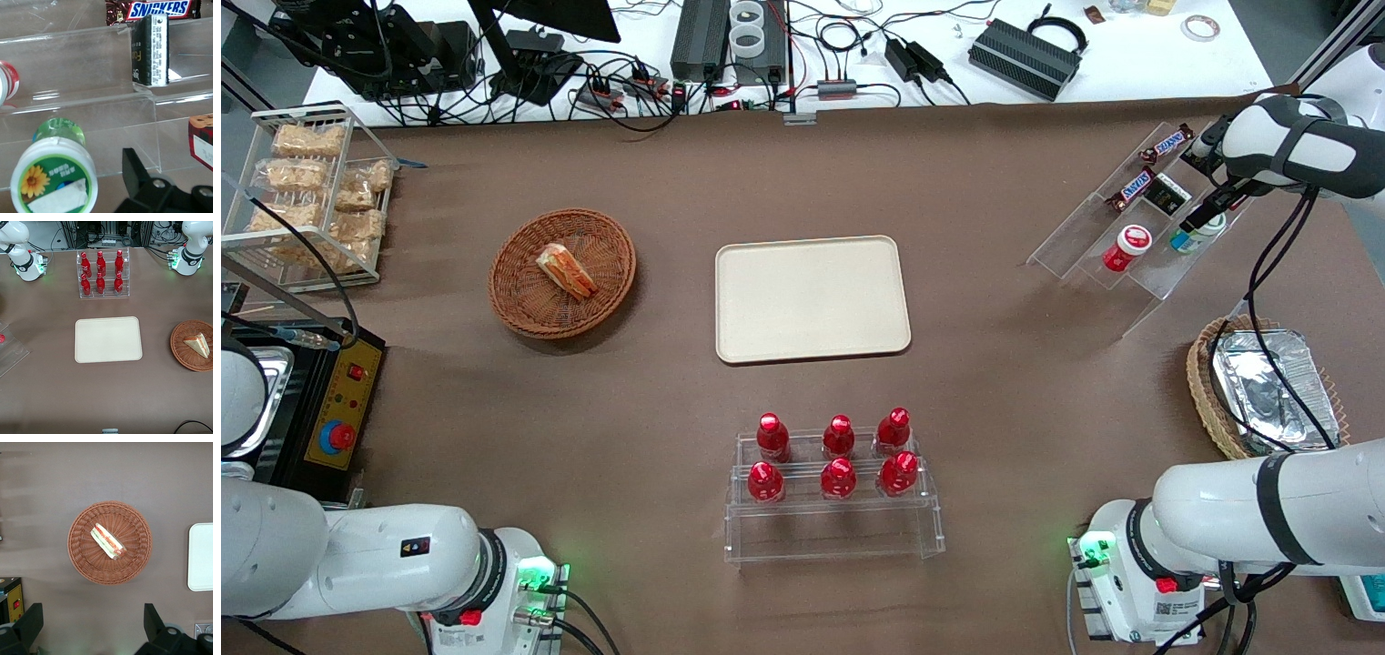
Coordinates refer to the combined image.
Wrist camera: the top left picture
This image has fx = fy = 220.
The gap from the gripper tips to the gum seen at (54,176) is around 2.2 cm.
